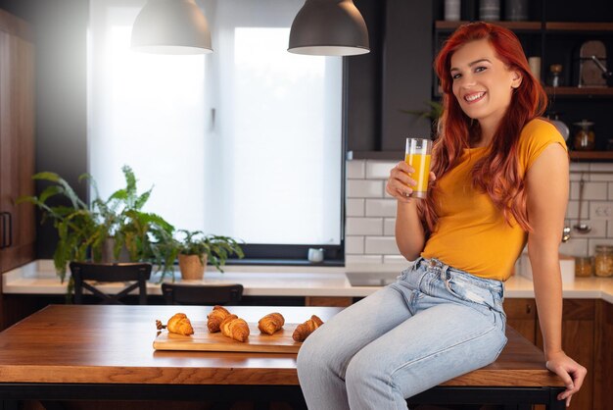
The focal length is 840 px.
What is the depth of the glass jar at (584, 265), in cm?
480.5
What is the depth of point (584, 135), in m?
4.805
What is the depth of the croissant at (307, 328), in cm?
241.0
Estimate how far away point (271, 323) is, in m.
2.486
